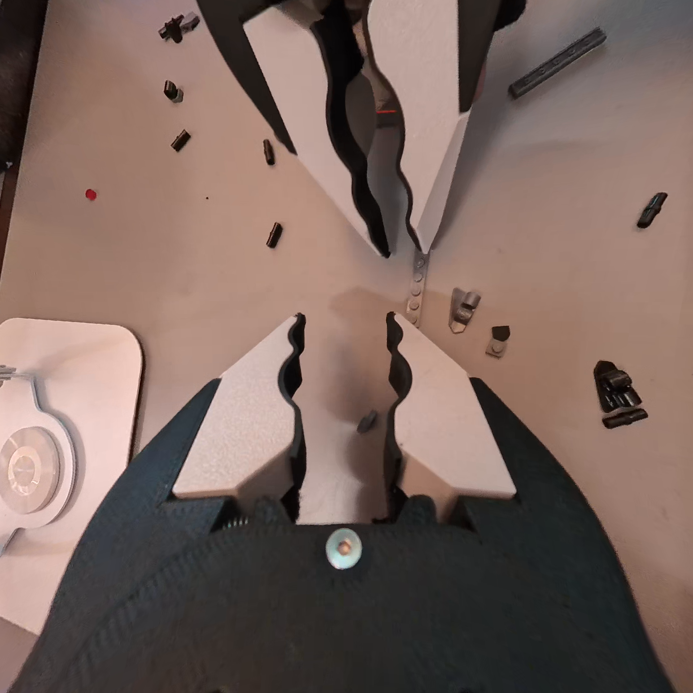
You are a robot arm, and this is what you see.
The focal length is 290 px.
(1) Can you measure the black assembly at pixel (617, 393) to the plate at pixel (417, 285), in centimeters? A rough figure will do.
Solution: 11
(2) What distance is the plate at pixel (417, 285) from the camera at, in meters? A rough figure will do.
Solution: 0.17
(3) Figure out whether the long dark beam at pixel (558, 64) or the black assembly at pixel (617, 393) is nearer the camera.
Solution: black assembly
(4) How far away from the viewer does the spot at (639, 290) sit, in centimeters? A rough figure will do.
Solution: 14
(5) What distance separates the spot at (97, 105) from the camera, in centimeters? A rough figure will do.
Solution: 25
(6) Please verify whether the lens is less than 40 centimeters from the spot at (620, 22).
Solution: yes
